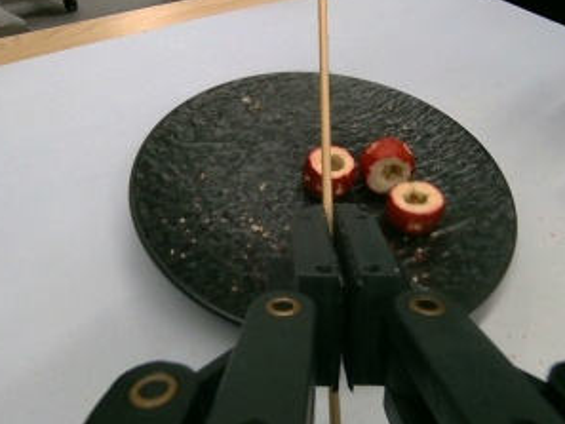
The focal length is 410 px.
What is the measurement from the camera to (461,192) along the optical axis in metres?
0.236

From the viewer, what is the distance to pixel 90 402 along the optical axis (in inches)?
6.44

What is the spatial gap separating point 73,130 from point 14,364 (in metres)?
0.161

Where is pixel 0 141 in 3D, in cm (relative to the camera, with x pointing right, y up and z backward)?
(-18.0, 4.5, -26.5)

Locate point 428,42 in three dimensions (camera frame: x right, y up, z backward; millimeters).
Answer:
(143, 166, -403)

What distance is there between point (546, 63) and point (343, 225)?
0.403m

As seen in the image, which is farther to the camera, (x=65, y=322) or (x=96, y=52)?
(x=96, y=52)

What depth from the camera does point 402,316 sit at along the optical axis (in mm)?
67

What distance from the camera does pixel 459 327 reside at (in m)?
0.064

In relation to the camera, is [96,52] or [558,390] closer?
[558,390]

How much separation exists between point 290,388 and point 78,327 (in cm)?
16.3

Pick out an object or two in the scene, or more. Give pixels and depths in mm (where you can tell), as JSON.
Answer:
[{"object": "black plate", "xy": [196, 217], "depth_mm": 212}, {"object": "wooden skewer", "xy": [324, 103]}]

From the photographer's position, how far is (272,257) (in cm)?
19.6

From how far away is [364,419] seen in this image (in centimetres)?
16.7

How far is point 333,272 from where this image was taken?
3.07 inches

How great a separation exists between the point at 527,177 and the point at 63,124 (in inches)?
12.43

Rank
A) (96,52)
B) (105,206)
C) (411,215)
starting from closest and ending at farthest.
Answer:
(411,215) → (105,206) → (96,52)

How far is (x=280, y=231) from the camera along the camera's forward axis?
217mm
